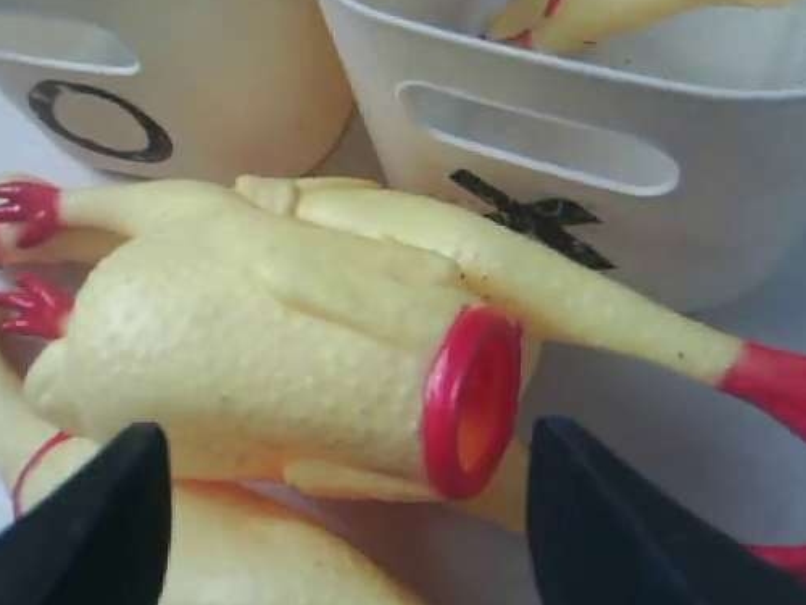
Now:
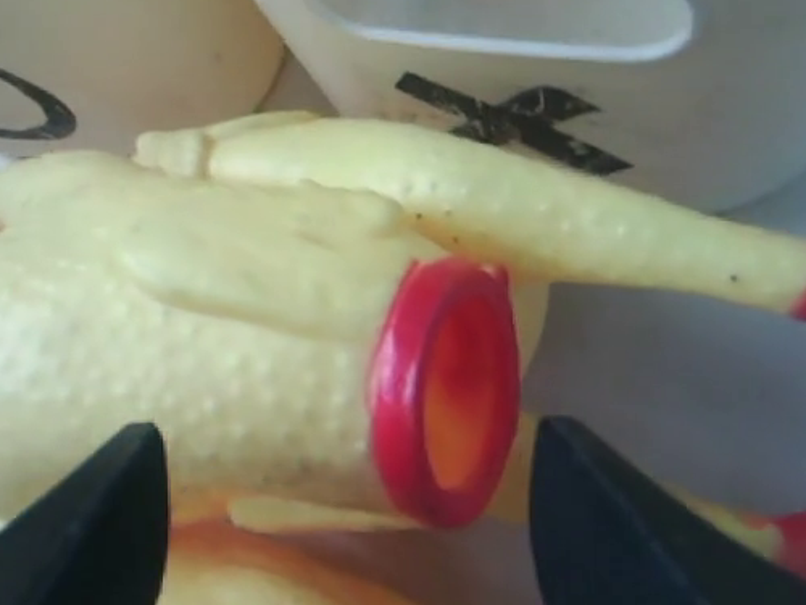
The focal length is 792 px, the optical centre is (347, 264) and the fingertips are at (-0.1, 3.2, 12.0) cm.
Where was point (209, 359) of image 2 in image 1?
[313, 349]
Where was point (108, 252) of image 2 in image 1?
[245, 262]
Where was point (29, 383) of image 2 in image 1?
[177, 346]
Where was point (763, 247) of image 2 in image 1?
[704, 339]
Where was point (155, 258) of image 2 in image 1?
[285, 273]
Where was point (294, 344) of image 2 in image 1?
[376, 348]
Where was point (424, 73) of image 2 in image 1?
[476, 172]
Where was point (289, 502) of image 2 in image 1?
[337, 467]
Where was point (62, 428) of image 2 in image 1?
[197, 382]
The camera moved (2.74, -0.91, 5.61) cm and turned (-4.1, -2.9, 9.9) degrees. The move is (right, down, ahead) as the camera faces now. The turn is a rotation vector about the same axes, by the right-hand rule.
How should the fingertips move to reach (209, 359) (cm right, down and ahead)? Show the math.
Match in image 1: (313, 349)
Lens distortion: small
With the camera's turn undone = (313, 349) rotated by (4.1, 2.9, -9.9) degrees = (363, 293)
Parallax in x = 363 - 209 = 154 px
Pixels from centre = 363 - 347 = 16 px
Depth = (focal length * move right - pixels from centre * move ahead) / parallax = (792 * 2.74 - 16 * 5.61) / 154 = (2170.08 - 89.76) / 154 = 2080.32 / 154 = 13.5 cm
Right of the camera = (x - centre x) * depth / focal length = (209 - 347) * 13.5 / 792 = -2.4 cm
Down from the camera = (y - centre y) * depth / focal length = (359 - 264) * 13.5 / 792 = 1.6 cm
Offset = (right, down, depth) - fingertips = (-2.4, 1.6, 13.5) - (-0.1, 3.2, 12.0) = (-2.3, -1.6, 1.5) cm
Is that point where the fingertips would close? no
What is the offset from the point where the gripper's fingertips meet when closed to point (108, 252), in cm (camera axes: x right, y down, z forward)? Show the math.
Match in image 1: (245, 262)
Lens distortion: small
With the camera's turn undone = (245, 262) rotated by (4.1, 2.9, -9.9) degrees = (281, 220)
Parallax in x = 281 - 108 = 173 px
Pixels from centre = 281 - 347 = -66 px
Depth = (focal length * move right - pixels from centre * move ahead) / parallax = (792 * 2.74 - (-66) * 5.61) / 173 = (2170.08 - (-370.26)) / 173 = 2540.34 / 173 = 14.7 cm
Right of the camera = (x - centre x) * depth / focal length = (108 - 347) * 14.7 / 792 = -4.4 cm
Down from the camera = (y - centre y) * depth / focal length = (252 - 264) * 14.7 / 792 = -0.2 cm
Offset = (right, down, depth) - fingertips = (-4.4, -0.2, 14.7) - (-0.1, 3.2, 12.0) = (-4.3, -3.4, 2.7) cm
Is that point where the fingertips would close? no
